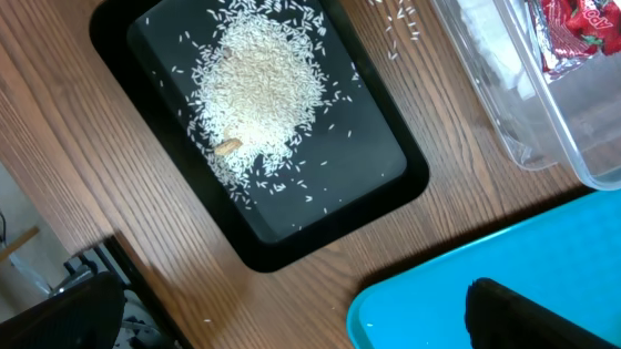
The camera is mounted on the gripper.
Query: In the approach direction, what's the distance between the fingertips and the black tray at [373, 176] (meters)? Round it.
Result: 0.24 meters.
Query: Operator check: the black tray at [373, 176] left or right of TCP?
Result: Right.
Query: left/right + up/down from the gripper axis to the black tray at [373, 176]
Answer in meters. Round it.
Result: Right 0.07 meters; down 0.09 meters.
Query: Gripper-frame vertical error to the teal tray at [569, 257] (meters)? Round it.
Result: Down 0.16 meters.
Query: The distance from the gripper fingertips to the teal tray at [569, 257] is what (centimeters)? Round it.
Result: 38 centimeters.
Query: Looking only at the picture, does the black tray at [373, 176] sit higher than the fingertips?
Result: Yes.
